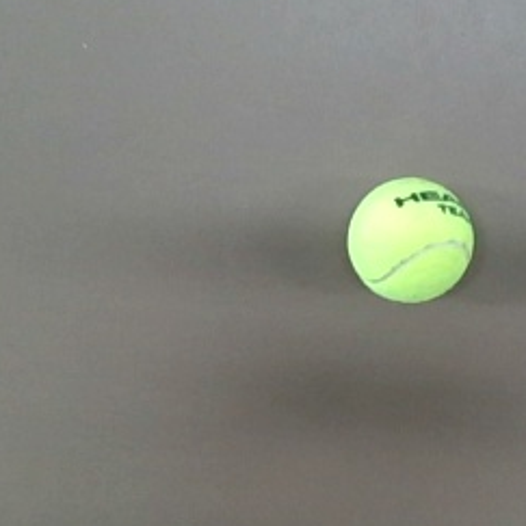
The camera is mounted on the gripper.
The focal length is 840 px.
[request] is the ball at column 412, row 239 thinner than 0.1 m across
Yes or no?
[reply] yes
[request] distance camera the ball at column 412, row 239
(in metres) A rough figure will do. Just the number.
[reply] 0.42
